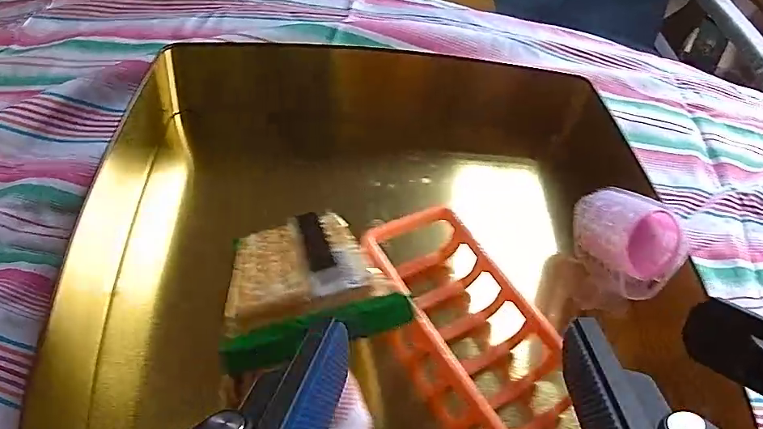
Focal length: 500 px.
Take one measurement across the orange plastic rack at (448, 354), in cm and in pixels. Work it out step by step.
Physical size: about 6.2 cm
Edges: (423, 398), (543, 316)
Size in the image = sqrt((543 - 423)^2 + (398 - 316)^2) = 145 px
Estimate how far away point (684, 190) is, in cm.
35.0
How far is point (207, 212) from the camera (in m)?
0.243
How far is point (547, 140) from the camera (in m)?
0.341
